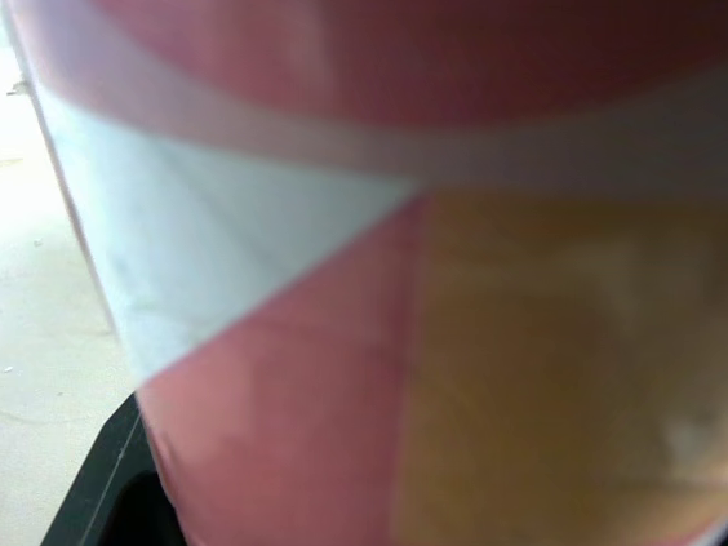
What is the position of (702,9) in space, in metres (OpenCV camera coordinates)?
(0.055, -0.043, 0.082)

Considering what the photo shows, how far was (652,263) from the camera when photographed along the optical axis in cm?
8.7

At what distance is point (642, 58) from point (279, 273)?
2.74 inches

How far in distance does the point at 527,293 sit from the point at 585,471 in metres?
0.028

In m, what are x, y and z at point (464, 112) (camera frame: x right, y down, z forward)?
(0.016, -0.025, 0.079)

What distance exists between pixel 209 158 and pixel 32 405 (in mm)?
80

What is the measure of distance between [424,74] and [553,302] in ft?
0.134

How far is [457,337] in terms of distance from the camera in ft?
0.259

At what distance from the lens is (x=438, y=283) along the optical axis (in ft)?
0.265

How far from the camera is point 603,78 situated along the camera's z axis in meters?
0.081

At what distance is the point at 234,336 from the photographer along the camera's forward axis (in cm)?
9.0

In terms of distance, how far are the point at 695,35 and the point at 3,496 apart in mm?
158

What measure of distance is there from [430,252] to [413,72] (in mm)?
28

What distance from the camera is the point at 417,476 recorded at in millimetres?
77

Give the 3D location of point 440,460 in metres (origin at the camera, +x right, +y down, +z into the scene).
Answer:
(0.012, 0.028, 0.077)

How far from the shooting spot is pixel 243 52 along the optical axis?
0.086 meters

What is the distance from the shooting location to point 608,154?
0.084 m

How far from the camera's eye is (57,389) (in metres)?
0.126
